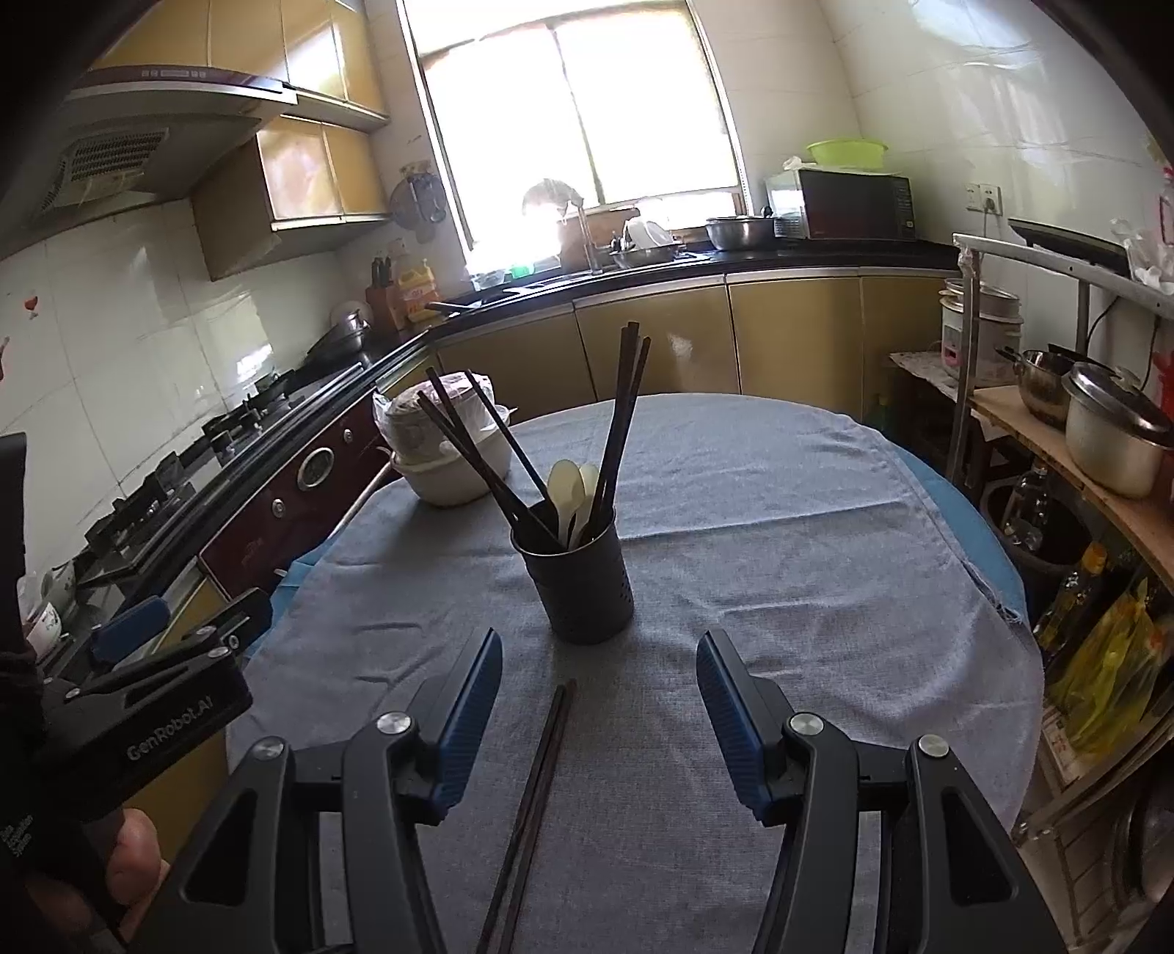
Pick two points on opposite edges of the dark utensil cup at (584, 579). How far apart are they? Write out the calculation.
Actual size ≈ 6.9 cm
Opposite edges: (537, 590), (625, 570)
Size in the image = sqrt((625 - 537)^2 + (590 - 570)^2) = 90 px
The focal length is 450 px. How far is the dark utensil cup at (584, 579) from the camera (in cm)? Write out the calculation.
Distance from the camera = focal length * actual size / size in the image = 450 * 6.9 / 90 = 34.5 cm
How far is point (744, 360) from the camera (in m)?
1.194
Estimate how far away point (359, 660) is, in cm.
40.1
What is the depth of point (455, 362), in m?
1.226
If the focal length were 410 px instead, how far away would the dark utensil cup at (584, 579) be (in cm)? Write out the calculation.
Distance from the camera = focal length * actual size / size in the image = 410 * 6.9 / 90 = 31.4 cm
